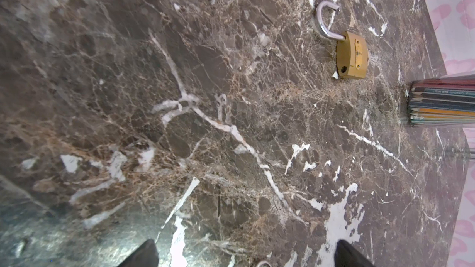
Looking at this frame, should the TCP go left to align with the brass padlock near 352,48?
No.
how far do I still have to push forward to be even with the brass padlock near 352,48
Around 177 mm.
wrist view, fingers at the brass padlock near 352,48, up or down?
Up.
